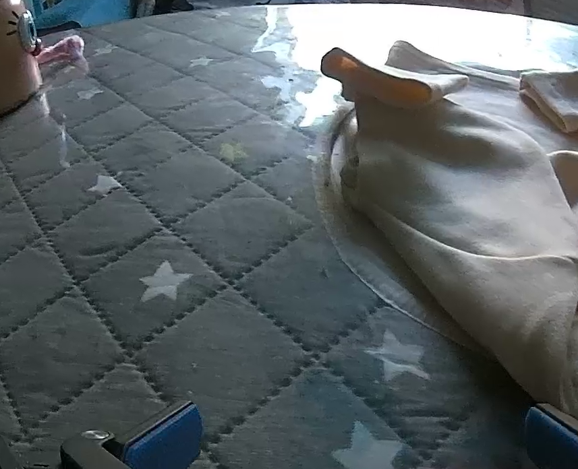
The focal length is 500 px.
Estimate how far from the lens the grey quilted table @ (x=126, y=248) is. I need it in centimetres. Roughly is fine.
From the lens, the grey quilted table @ (x=126, y=248) is about 24 cm away.
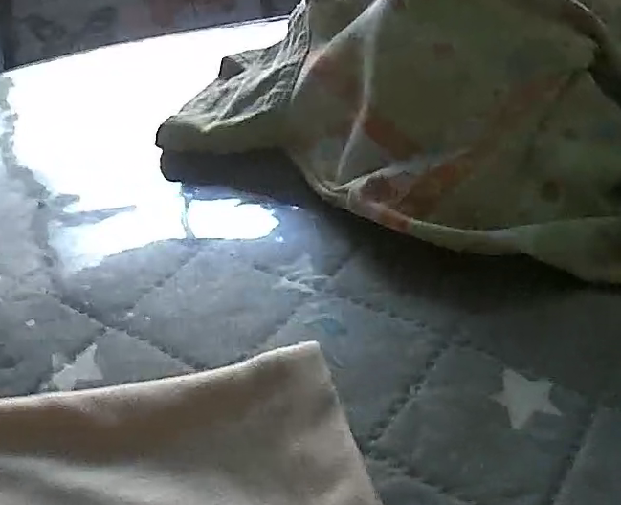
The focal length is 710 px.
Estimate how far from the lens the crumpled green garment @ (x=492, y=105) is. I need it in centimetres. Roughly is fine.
From the lens, the crumpled green garment @ (x=492, y=105) is about 28 cm away.
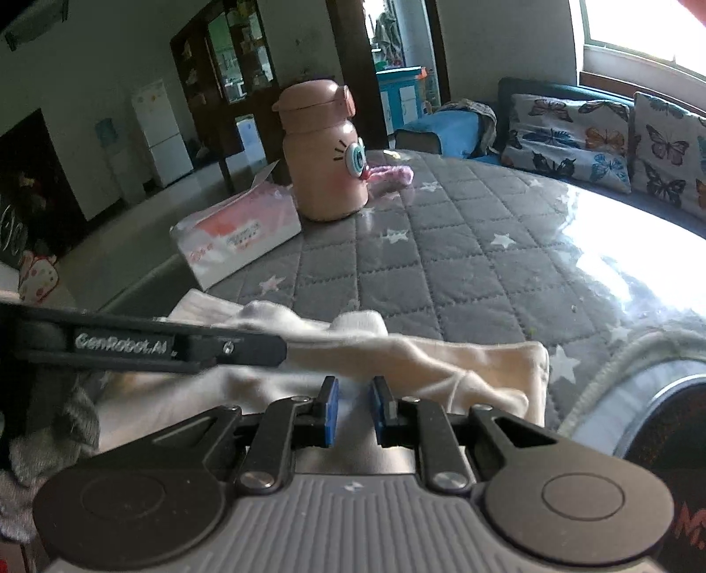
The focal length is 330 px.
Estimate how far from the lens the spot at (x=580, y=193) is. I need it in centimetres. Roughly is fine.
From the lens, the spot at (x=580, y=193) is about 32 cm away.
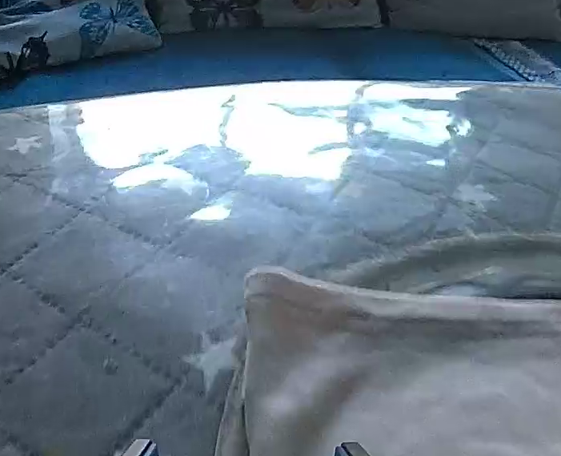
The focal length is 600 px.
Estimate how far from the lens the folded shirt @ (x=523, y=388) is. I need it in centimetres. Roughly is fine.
From the lens, the folded shirt @ (x=523, y=388) is about 21 cm away.
